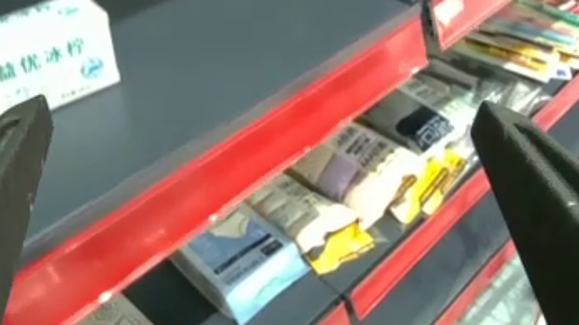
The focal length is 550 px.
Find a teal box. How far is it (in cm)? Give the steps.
Location: (242, 264)
Edges: (203, 293), (278, 232)
Size in pixels = sqrt((278 - 203)^2 + (293 - 232)^2) = 97 px
Real size ≈ 12.7 cm
Distance = focal length * real size / size in pixels = 550 * 12.7 / 97 = 72.0 cm
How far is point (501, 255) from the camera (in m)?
1.225
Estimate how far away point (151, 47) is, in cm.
39.3
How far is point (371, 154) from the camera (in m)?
0.796
